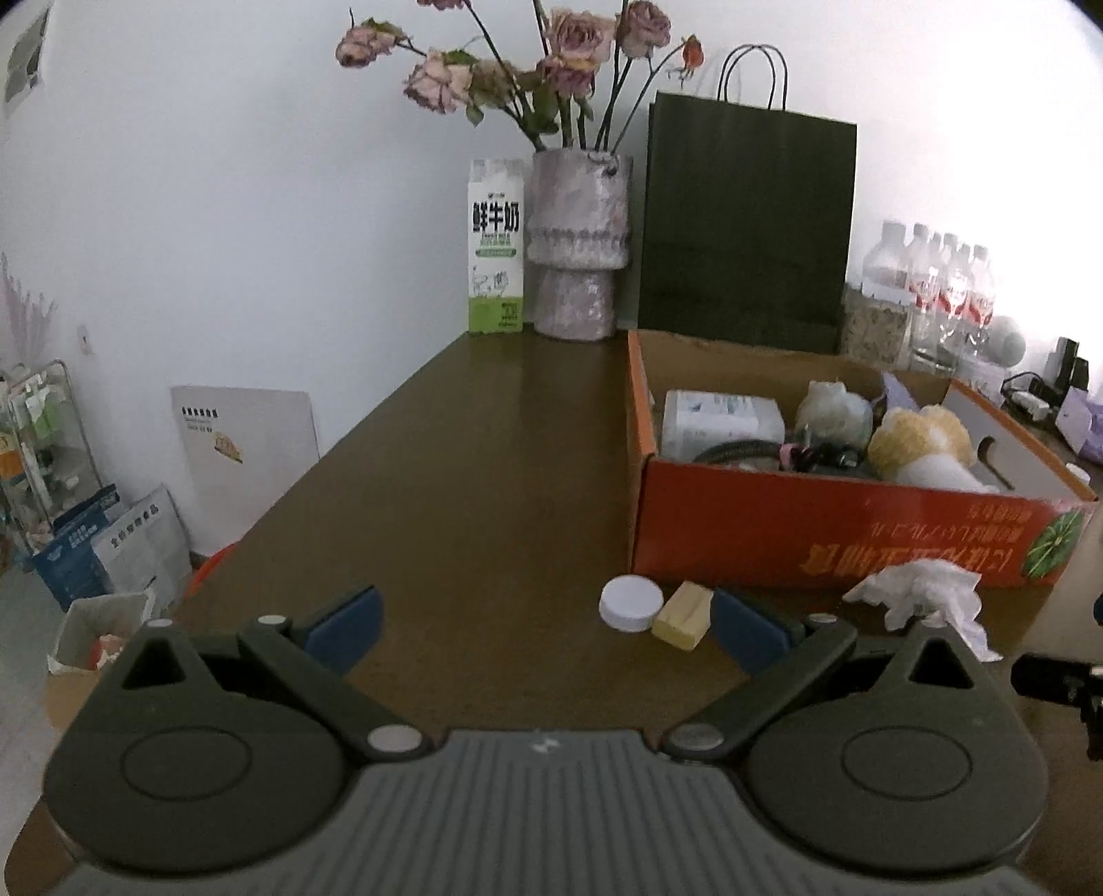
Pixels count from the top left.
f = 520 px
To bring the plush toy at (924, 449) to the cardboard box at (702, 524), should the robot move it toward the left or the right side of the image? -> Left
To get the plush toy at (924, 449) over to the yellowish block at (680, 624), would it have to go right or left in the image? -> Left
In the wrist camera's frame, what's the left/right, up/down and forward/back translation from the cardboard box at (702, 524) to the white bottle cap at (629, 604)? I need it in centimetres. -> Left by 3 centimetres, down by 4 centimetres and forward by 0 centimetres
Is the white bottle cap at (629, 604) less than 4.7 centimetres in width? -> Yes
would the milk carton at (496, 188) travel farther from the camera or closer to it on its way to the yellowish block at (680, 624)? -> Closer
